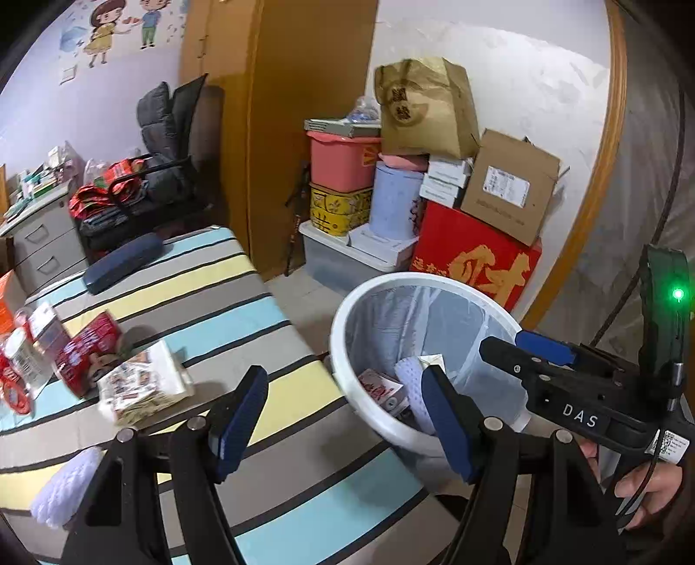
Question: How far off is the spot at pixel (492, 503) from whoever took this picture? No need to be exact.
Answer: 4 centimeters or so.

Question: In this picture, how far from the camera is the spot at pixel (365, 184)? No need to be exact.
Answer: 88 centimeters, roughly.

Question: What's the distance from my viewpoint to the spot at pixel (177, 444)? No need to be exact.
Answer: Approximately 6 centimeters.

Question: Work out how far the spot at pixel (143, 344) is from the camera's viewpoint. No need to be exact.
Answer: The depth is 22 centimeters.

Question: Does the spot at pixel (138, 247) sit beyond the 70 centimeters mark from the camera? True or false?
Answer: false

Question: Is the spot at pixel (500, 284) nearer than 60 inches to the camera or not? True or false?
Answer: true

